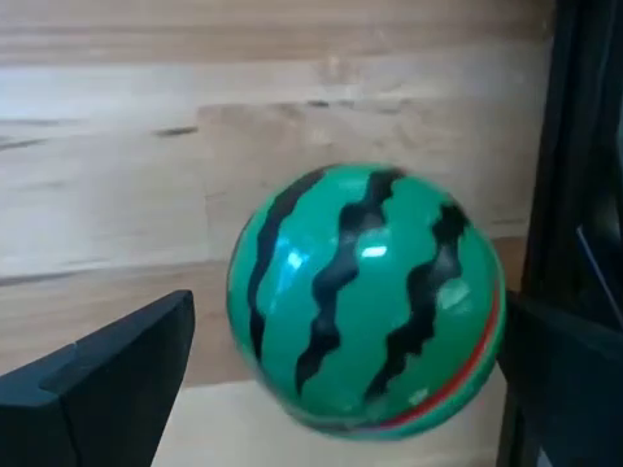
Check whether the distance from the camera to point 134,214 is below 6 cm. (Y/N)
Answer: N
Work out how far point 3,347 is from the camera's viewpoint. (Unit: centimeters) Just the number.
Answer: 12.8
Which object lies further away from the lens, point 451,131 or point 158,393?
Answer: point 451,131
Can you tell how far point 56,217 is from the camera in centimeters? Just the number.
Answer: 11.8
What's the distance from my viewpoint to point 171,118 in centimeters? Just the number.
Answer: 11.4
